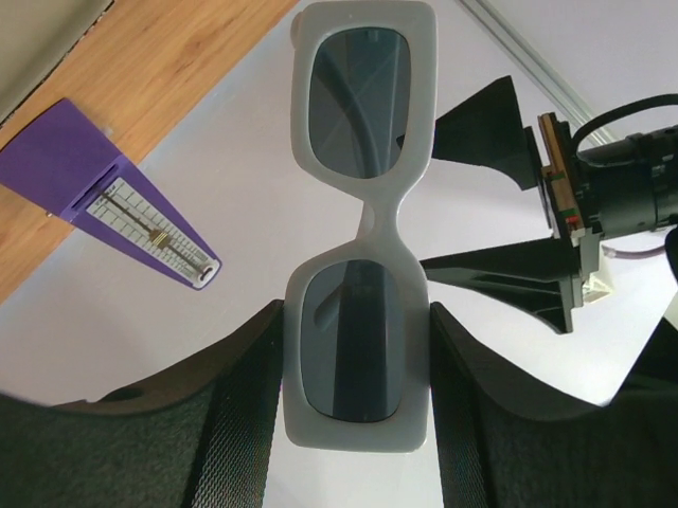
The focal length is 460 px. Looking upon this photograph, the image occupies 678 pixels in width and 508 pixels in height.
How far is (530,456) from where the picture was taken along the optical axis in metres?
0.05

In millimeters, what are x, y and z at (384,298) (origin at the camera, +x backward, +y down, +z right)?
(-135, 13, 14)

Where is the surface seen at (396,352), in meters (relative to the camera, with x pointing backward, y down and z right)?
(-0.133, 0.029, 0.017)

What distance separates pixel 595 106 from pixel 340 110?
90.6 cm

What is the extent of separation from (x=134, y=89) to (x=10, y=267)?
10.85 inches

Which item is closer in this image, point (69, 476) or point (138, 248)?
point (69, 476)

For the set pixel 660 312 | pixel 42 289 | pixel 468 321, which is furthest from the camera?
pixel 660 312

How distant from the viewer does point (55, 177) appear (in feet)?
1.36

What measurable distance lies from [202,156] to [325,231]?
22.8 cm

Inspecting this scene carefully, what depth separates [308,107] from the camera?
14.1 cm

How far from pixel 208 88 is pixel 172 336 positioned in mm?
381

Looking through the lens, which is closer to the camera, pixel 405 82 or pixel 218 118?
pixel 405 82

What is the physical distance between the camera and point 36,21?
27.5 centimetres

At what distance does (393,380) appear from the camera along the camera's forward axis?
0.13 m

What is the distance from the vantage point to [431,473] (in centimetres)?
78.0

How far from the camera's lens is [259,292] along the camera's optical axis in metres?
0.75

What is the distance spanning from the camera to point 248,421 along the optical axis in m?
0.10
